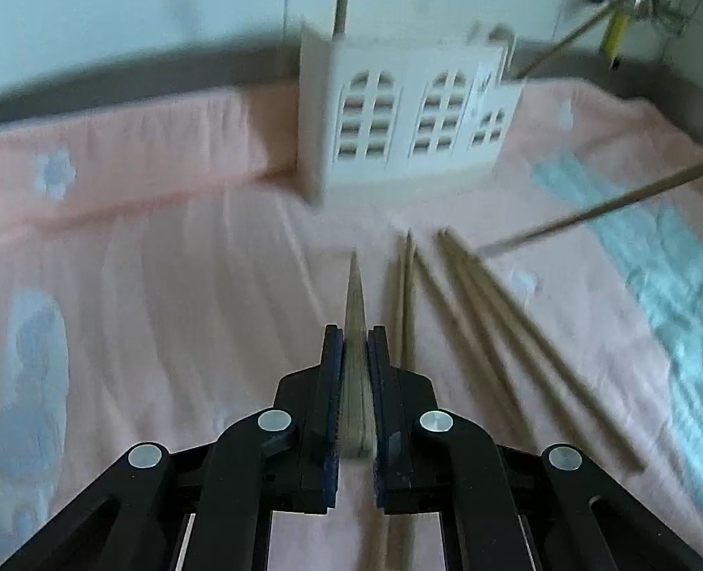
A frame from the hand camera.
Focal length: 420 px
> Is it more than 0.98 meters from the camera to the point at (x=607, y=26)?
no
> In three-dimensional space, how far apart are the point at (x=365, y=259) and the point at (x=33, y=369)? In meters, please.
about 0.245 meters
> please estimate depth for the point at (x=33, y=369)
In meters, please.
about 0.208 meters
> Give the 3D distance separating the point at (x=682, y=133) and the point at (x=233, y=132). In meters, please.
about 0.630 meters
> distance camera the point at (x=12, y=146)
In meters, please.
about 0.227 meters
> camera to the point at (x=233, y=132) distance pls
In meters, please.
about 0.301 meters
